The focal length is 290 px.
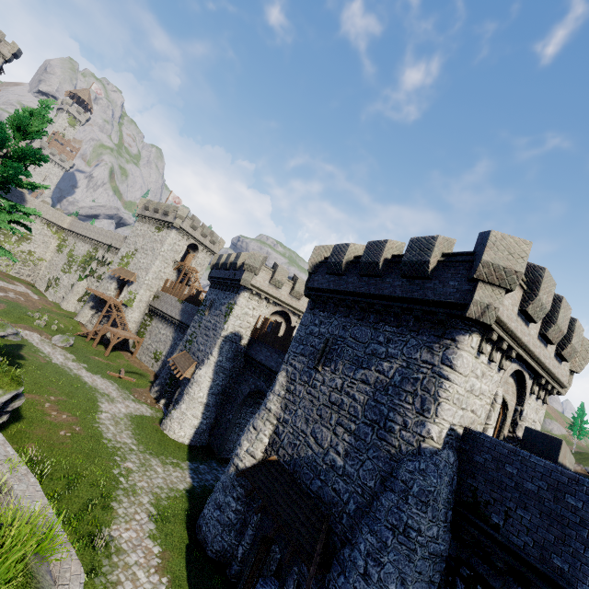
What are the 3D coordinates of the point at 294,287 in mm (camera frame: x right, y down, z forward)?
(-45, -676, 28828)

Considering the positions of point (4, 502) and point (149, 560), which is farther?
point (149, 560)

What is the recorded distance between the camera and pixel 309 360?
631 inches

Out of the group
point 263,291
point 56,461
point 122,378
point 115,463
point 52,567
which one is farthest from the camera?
point 122,378

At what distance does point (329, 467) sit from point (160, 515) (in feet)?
32.5

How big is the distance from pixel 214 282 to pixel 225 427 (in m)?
15.4

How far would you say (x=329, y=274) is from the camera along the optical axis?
1702cm

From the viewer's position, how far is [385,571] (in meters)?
8.74

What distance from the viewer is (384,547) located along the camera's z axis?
909 cm

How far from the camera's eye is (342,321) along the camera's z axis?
1538 centimetres

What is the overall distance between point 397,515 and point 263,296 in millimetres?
20574

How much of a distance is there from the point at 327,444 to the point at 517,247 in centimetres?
1060

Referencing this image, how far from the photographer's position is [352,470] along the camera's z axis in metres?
11.4

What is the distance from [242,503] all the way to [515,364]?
14.4m

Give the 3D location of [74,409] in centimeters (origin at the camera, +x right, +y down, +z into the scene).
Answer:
(-1642, 854, 2194)

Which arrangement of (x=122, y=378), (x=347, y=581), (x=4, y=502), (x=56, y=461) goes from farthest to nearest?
(x=122, y=378), (x=56, y=461), (x=347, y=581), (x=4, y=502)

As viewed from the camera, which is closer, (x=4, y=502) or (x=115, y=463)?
(x=4, y=502)

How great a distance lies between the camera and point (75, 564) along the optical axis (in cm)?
587

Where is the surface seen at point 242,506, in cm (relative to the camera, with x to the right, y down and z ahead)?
(-262, 1068, 1482)

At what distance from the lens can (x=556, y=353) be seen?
13.9 m

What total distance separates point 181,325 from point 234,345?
15031mm

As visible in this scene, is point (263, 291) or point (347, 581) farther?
point (263, 291)

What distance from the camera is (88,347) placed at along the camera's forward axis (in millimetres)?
37781
